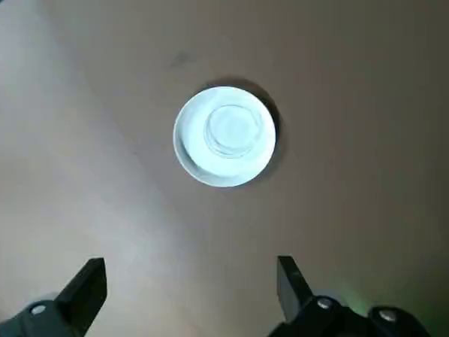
Tool tip moves 680 millimeters along its heading. Still short of the ringed dish near (225,135) afterwards? Yes or no?
Answer:
No.
Identify whether the end effector should move up or down in the wrist image to point at the ringed dish near (225,135).
Answer:
Up.
Can you confirm the ringed dish near (225,135) lies to the right of the end effector? Yes or no?
Answer:
Yes.
